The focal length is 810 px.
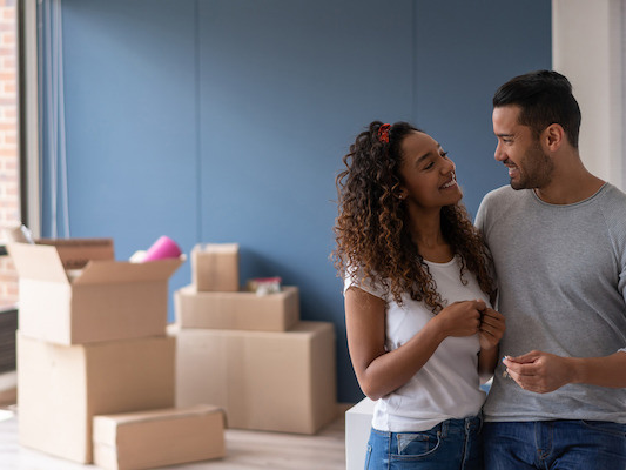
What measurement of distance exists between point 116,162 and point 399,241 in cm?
345

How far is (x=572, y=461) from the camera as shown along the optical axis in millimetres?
1552

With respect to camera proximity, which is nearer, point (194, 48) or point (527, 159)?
point (527, 159)

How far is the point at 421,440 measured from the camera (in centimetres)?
159

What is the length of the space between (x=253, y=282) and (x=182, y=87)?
4.00ft

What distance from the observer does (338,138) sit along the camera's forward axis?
4359 millimetres

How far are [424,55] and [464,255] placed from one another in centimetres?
263

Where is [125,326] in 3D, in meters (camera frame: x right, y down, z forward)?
(-0.85, 0.41, 3.68)

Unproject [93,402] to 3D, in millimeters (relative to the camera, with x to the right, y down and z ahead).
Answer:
(-965, 735, 3561)

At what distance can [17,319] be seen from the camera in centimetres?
483

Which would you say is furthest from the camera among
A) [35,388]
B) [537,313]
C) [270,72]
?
[270,72]

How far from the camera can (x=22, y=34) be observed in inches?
192

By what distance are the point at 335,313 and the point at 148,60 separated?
1826 mm

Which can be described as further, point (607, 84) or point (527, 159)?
point (607, 84)

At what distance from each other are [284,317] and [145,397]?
82cm

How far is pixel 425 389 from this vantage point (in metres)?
1.62

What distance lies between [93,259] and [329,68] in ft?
5.32

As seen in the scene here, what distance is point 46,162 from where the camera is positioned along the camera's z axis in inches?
196

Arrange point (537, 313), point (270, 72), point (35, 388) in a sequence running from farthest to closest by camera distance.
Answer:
point (270, 72), point (35, 388), point (537, 313)

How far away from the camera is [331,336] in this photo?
432 centimetres

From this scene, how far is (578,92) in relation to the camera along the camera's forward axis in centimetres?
391

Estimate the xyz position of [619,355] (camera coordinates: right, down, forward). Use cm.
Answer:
(57, 22, 150)

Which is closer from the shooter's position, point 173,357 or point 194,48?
point 173,357
